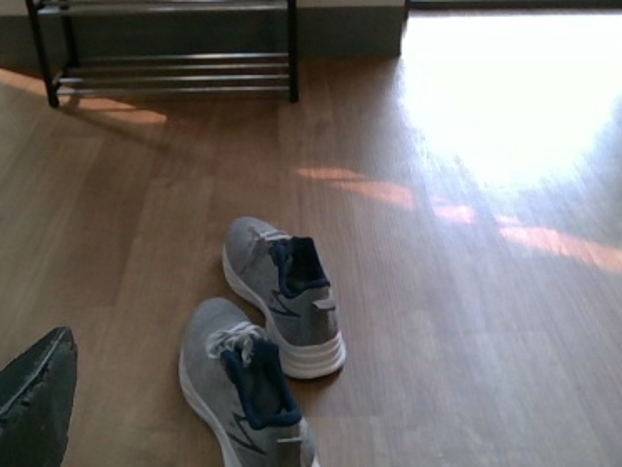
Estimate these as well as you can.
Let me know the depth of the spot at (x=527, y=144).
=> Roughly 120.4 cm
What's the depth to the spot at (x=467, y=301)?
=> Roughly 85.7 cm
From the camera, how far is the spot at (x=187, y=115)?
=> Roughly 129.5 cm
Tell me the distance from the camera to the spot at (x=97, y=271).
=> Roughly 89.9 cm
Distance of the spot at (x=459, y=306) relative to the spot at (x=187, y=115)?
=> Roughly 69.9 cm
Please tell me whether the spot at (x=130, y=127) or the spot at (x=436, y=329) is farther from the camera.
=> The spot at (x=130, y=127)
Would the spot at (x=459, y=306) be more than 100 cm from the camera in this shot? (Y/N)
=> N
